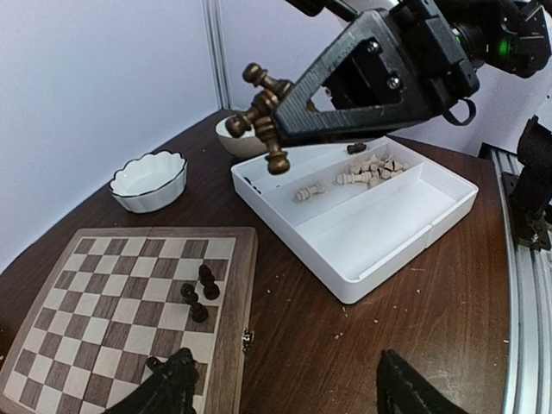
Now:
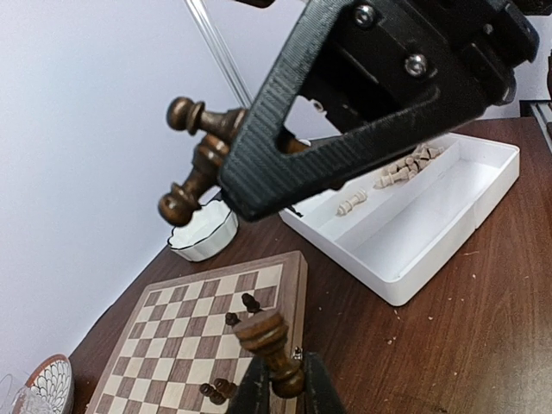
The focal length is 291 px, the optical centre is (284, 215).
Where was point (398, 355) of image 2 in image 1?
[343, 351]
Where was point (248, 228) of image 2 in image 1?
[196, 190]
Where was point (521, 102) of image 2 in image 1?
[483, 144]
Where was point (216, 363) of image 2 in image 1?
[159, 333]
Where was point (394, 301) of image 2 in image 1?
[345, 299]
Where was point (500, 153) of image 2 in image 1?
[459, 186]
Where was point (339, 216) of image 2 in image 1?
[296, 201]
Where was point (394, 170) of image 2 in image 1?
[357, 171]
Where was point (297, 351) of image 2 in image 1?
[245, 332]
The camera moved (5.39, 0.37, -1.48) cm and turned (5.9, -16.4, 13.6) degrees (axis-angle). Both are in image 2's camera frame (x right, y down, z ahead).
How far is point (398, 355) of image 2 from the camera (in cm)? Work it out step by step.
Match in image 1: (343, 351)
Lens distortion: too large to triangulate
Depth by eye ≈ 22.3 cm
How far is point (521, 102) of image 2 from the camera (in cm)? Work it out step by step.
Match in image 1: (483, 144)
Lens distortion: too large to triangulate
Depth by eye ≈ 43.2 cm
